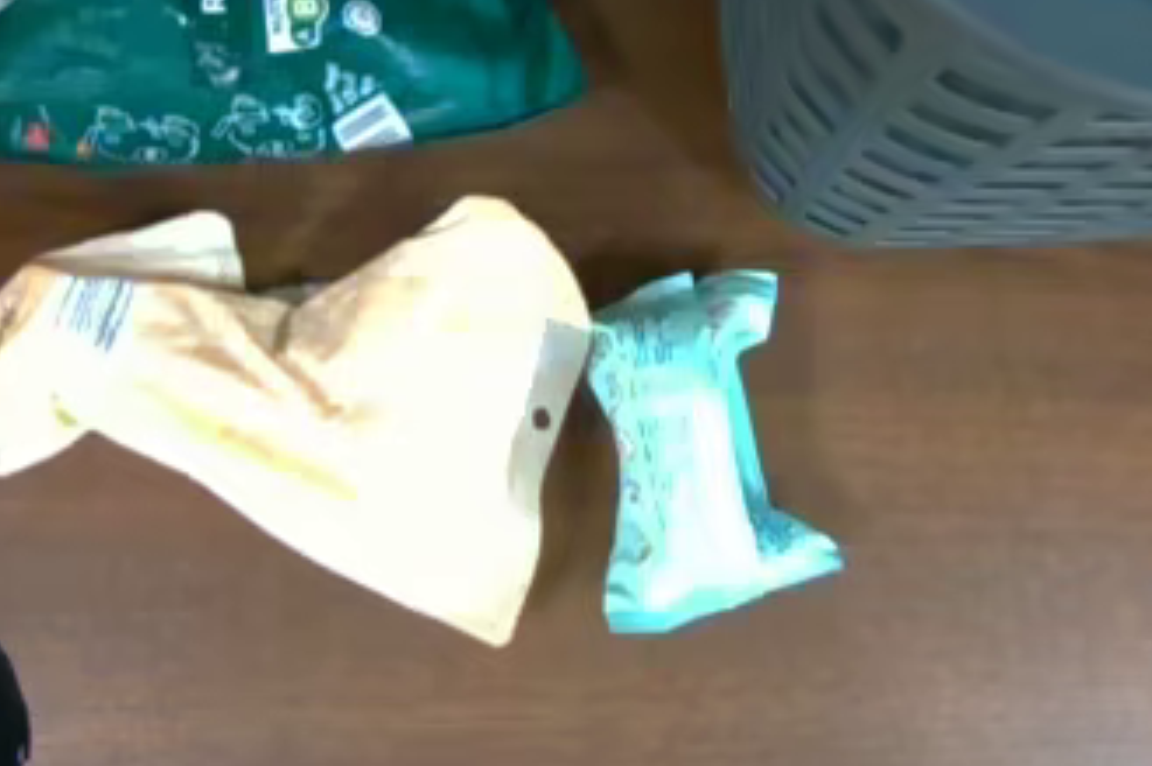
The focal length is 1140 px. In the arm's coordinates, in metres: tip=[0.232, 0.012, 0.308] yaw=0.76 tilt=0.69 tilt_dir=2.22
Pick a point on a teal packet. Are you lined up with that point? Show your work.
Teal packet: at (712, 550)
Where the gripper would land if it went straight down: (550, 588)
Gap right in the image ≈ 0.052 m
Gap up in the image ≈ 0.014 m
Image right, in the arm's axes = (cos(yaw), sin(yaw)) = (cos(0.76), sin(0.76)) = (0.725, 0.689)
Image up, in the arm's axes = (-sin(yaw), cos(yaw)) = (-0.689, 0.725)
Move = gap right × image right + gap up × image up = 0.052 × (0.725, 0.689) + 0.014 × (-0.689, 0.725) = (0.028, 0.046) m
Target = tip + move = (0.232, 0.012) + (0.028, 0.046) = (0.260, 0.058) m
Length of the move = √(0.028² + 0.046²) = 0.054 m
Lined up (within 0.02 m)? 0.054 ≥ 0.02, so no
